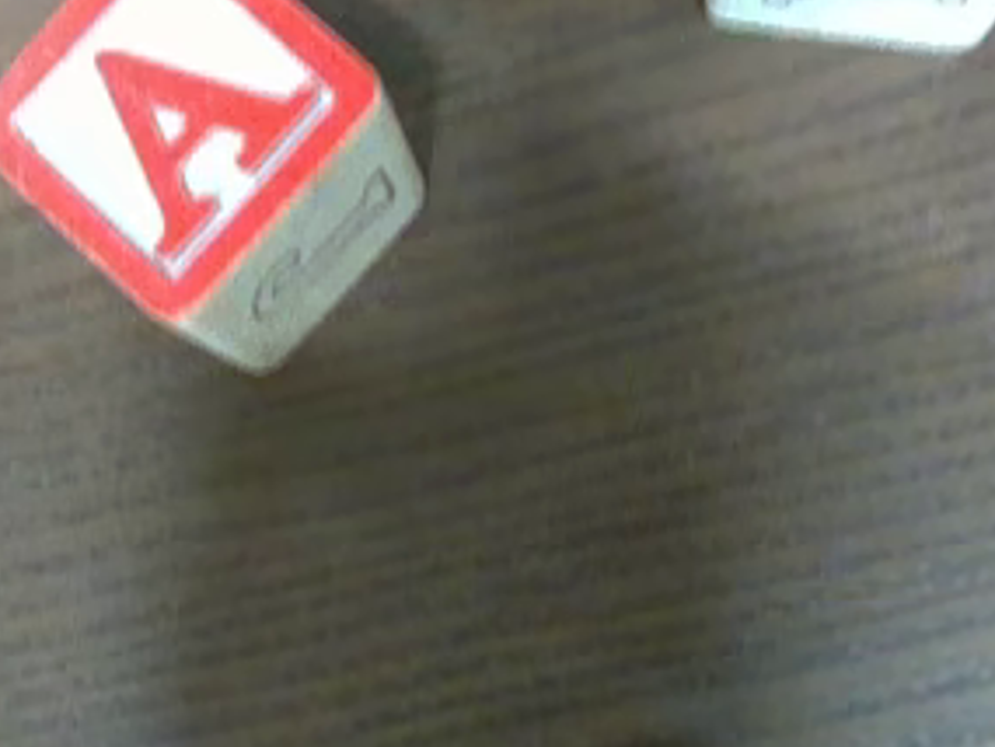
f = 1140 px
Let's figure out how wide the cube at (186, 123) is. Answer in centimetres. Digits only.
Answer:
3.9
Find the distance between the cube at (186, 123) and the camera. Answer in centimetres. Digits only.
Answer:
10.2
